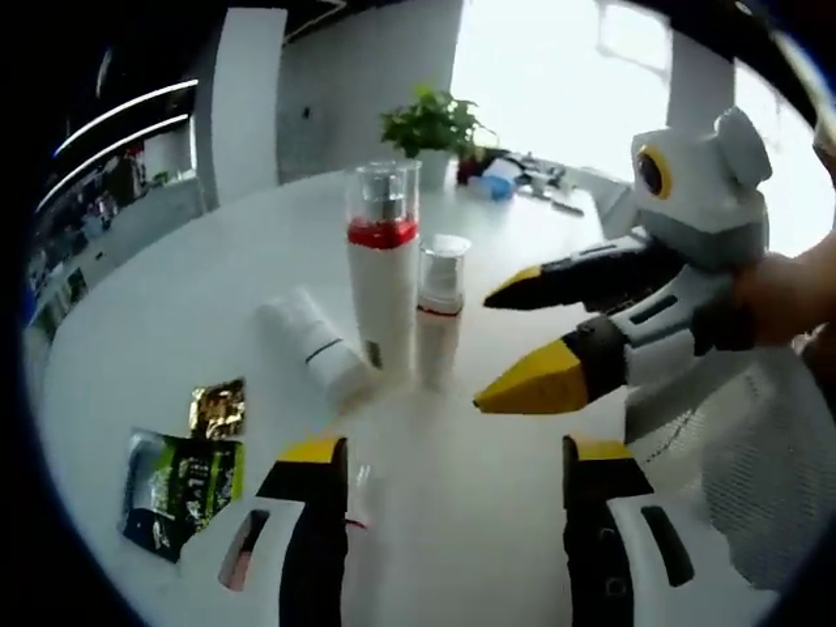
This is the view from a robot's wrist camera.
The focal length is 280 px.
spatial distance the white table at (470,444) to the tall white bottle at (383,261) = 14.0 cm
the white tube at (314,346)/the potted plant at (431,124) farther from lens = the potted plant
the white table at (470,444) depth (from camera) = 18.8 cm
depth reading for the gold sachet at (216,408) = 17.1 cm
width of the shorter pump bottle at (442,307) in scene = 2.7 cm
